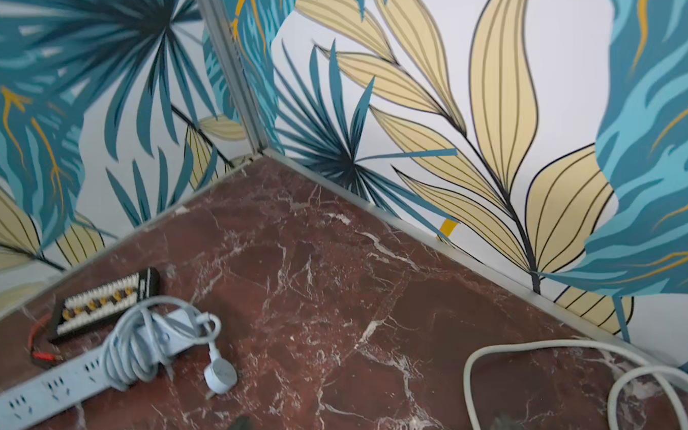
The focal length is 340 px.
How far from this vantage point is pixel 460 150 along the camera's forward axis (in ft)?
1.46

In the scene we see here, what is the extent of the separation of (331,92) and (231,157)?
364 millimetres

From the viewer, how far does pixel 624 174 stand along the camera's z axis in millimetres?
317

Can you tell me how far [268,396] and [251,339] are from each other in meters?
0.08

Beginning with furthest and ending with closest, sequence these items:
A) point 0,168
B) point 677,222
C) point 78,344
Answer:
point 0,168
point 78,344
point 677,222

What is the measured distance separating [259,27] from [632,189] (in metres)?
0.61

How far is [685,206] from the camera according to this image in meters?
0.29

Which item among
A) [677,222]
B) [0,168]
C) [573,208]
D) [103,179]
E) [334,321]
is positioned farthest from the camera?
[103,179]

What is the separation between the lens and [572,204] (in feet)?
1.20

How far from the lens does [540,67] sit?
1.082ft

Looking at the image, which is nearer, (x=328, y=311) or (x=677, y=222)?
(x=677, y=222)

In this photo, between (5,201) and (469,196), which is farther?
(5,201)

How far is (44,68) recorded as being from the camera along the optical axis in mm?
571

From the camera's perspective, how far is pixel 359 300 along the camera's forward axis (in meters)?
0.48

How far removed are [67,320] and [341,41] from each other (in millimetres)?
546

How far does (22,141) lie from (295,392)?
567mm

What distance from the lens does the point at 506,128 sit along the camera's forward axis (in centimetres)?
38.4

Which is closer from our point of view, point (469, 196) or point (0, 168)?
point (469, 196)

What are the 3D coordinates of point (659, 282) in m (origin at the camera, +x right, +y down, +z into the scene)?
(0.336, 0.067, 0.335)

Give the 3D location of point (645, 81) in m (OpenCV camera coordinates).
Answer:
(0.253, -0.104, 0.274)

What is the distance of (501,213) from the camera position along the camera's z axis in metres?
0.45

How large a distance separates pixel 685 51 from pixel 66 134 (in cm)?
81.2

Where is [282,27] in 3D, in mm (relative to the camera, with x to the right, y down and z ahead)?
(-97, -286, 589)
